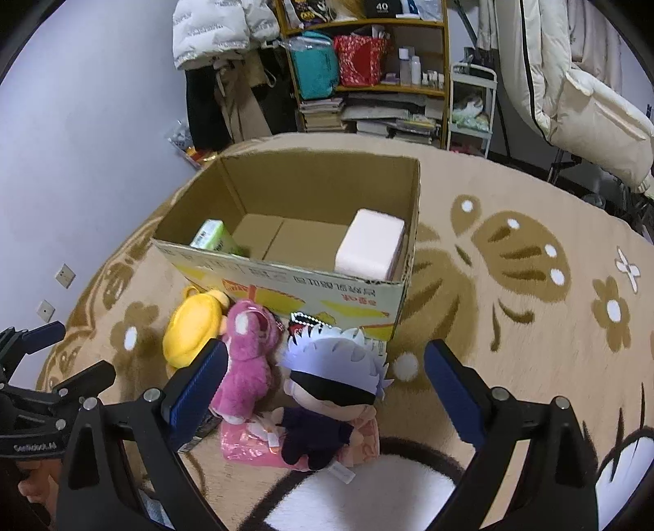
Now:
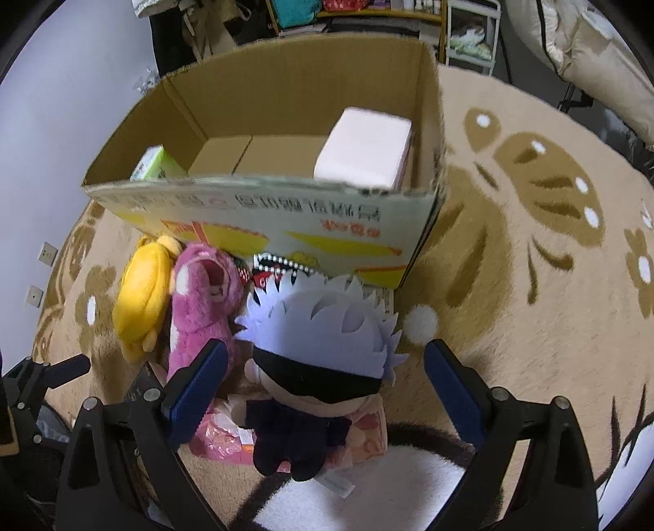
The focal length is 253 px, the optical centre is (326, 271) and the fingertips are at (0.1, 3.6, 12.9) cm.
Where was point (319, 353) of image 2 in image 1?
[336, 373]
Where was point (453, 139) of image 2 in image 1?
[440, 227]
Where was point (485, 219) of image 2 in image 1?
[459, 290]
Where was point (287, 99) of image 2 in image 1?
[316, 195]
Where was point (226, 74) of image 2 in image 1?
[271, 169]
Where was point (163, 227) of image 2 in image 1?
[219, 284]
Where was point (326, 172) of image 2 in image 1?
[344, 259]
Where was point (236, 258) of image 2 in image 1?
[274, 314]
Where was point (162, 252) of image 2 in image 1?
[215, 302]
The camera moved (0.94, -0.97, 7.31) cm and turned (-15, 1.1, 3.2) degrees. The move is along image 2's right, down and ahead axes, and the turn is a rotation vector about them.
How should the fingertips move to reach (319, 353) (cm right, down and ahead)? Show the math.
Same point in image 1: (336, 373)
Lens distortion: too large to triangulate
Depth ≈ 10.2 cm
Right of the camera ≈ -0.3 cm
Down from the camera ≈ 3.5 cm
Offset = (right, down, depth) − fingertips = (-0.3, 3.5, 10.2) − (0.1, 3.6, 12.9) = (-0.4, -0.1, -2.7) cm
If I closed now, would that point be between the fingertips? maybe
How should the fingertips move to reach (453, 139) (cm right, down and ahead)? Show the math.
Same point in image 1: (440, 227)
Lens distortion: too large to triangulate
Depth ≈ 20.7 cm
Right of the camera ≈ 13.0 cm
Down from the camera ≈ -13.4 cm
Offset = (right, down, depth) − fingertips = (13.0, -13.4, 20.7) − (0.1, 3.6, 12.9) = (12.9, -17.0, 7.8) cm
If I closed now, would that point be between the fingertips? no
